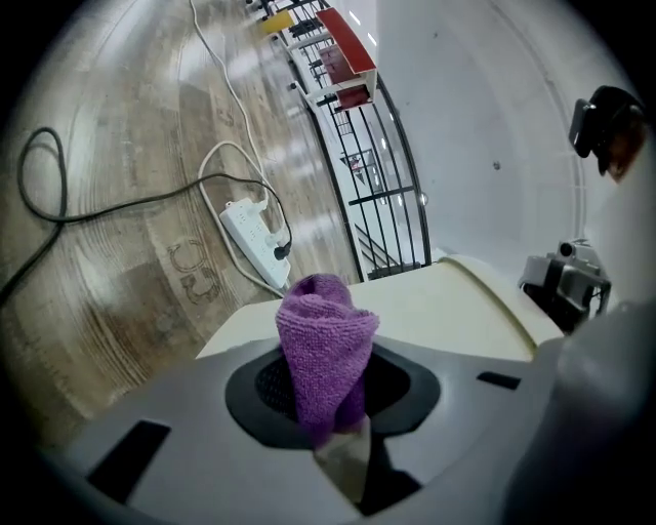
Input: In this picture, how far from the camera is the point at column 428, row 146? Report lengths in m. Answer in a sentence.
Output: Relative to the camera, the point at column 428, row 146 sits at a depth of 3.324 m.
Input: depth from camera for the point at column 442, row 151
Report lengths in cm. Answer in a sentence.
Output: Looking through the camera, the point at column 442, row 151 is about 304.8 cm away.
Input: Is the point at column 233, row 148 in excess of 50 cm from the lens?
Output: No.
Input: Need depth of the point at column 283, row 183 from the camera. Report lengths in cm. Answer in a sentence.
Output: The point at column 283, row 183 has a depth from the camera of 56.7 cm.
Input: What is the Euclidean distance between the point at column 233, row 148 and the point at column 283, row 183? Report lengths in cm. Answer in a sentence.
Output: The real-world distance between the point at column 233, row 148 and the point at column 283, row 183 is approximately 25.8 cm.
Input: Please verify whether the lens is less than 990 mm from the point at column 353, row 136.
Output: No.
